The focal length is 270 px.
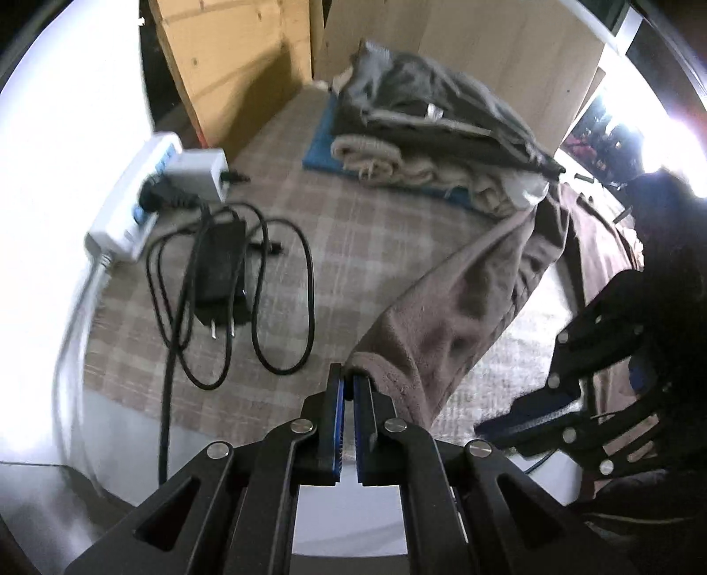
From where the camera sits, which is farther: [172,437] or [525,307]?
[525,307]

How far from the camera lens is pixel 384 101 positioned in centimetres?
21.2

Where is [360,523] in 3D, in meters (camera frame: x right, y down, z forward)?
(0.006, 0.151, 0.136)

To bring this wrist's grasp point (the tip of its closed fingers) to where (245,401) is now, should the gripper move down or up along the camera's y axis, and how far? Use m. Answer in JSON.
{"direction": "down", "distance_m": 0.032}

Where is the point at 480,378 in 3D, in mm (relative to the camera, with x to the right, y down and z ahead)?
(103, 63, 193)

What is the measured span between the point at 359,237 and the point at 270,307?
9.6cm

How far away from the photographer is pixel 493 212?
10.09 inches

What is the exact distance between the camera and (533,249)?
248 mm

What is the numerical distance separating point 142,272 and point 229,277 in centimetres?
10.5

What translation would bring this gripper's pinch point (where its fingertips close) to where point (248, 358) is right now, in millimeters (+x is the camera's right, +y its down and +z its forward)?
(-70, 6, 41)

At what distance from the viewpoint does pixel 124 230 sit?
0.147 m

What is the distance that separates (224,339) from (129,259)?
11.3 centimetres

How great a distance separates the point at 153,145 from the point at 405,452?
0.270 m

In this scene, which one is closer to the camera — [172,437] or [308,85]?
[172,437]

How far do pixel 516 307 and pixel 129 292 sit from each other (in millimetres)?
341

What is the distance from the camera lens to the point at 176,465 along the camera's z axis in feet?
0.423

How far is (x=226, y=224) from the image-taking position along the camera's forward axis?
16.6cm

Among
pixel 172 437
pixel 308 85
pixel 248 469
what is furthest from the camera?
pixel 308 85

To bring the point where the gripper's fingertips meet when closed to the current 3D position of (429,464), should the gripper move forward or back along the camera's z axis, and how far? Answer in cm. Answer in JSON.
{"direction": "back", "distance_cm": 7.2}

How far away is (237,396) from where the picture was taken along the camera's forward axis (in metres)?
0.160

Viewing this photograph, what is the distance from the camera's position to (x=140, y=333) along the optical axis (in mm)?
159

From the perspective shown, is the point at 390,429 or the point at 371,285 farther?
the point at 371,285

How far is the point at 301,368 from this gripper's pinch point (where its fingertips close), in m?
0.058

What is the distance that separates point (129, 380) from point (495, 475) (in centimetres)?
22.0

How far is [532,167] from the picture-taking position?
8.13 inches

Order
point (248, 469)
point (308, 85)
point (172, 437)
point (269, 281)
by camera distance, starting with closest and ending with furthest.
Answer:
point (248, 469) < point (172, 437) < point (269, 281) < point (308, 85)

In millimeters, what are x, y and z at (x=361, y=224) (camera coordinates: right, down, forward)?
(9, -66, 234)
